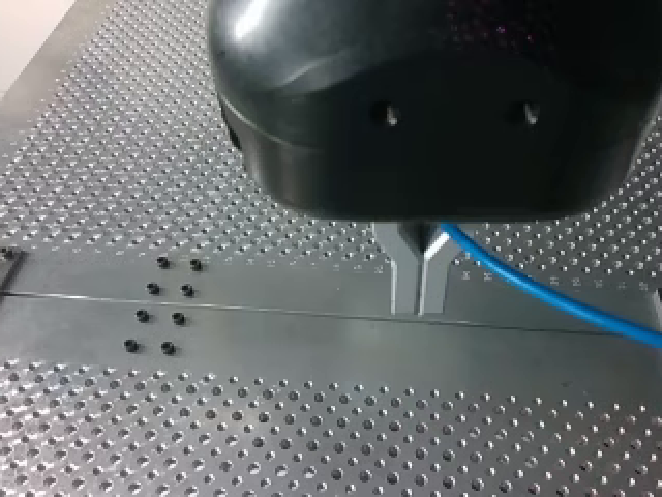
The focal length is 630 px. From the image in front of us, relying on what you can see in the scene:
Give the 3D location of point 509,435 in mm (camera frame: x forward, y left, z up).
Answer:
(462, -134, -141)

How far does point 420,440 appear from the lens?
462 millimetres

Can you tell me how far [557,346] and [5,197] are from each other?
546mm

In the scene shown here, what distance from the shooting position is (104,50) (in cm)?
83.2

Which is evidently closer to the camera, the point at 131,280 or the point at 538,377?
the point at 538,377

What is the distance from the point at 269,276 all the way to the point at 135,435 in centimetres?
17.5

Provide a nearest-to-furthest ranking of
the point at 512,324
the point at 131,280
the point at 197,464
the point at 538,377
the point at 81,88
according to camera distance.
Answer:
the point at 197,464 → the point at 538,377 → the point at 512,324 → the point at 131,280 → the point at 81,88

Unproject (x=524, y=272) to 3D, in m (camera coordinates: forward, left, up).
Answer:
(0.568, -0.178, -0.022)

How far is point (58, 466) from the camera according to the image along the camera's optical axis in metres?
0.459

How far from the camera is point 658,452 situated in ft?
1.475

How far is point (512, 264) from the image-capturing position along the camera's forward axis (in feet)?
1.887

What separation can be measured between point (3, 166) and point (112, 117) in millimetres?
126

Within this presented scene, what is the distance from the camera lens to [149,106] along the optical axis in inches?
29.57

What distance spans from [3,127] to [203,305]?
0.357 m

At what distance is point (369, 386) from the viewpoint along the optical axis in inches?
19.44

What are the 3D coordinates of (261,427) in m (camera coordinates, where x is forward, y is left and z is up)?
(0.473, 0.052, -0.134)

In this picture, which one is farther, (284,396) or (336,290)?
(336,290)

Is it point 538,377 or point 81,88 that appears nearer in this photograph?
point 538,377

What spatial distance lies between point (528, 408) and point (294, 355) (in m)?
0.191

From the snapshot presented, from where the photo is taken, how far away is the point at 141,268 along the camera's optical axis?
0.583 m

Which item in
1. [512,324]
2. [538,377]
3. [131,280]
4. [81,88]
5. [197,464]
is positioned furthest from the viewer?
[81,88]

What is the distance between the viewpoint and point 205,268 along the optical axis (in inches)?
22.89

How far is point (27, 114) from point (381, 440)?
554 millimetres
